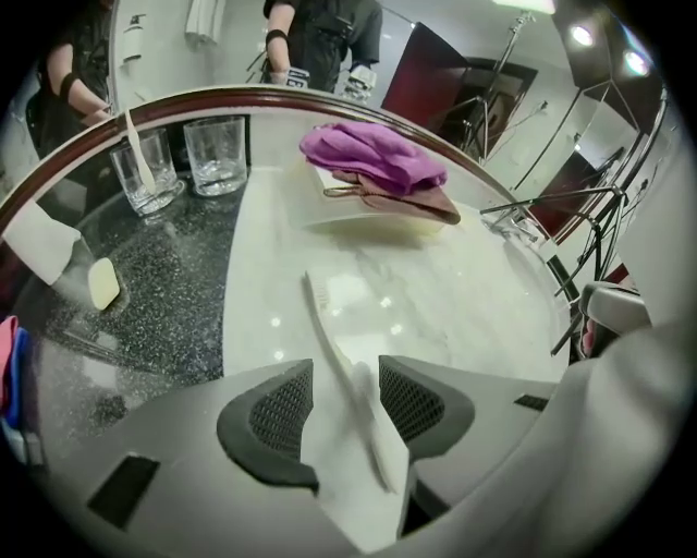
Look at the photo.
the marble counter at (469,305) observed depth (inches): 7.5
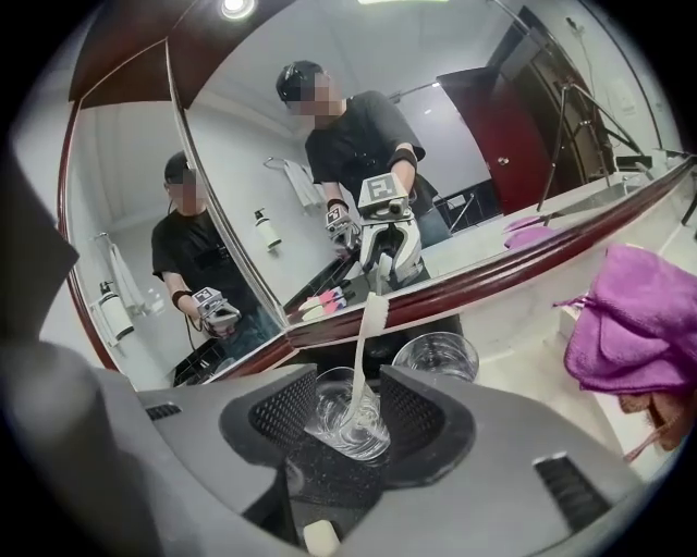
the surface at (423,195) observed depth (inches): 25.7
